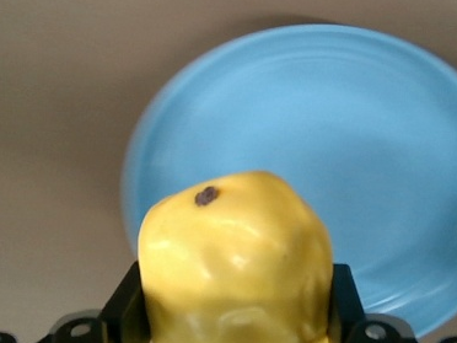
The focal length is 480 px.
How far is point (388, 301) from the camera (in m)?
0.270
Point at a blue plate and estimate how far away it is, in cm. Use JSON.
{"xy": [372, 135], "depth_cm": 24.5}
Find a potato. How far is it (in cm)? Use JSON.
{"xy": [236, 287], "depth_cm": 13.0}
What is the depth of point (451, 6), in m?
0.232
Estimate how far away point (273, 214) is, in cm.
13.5
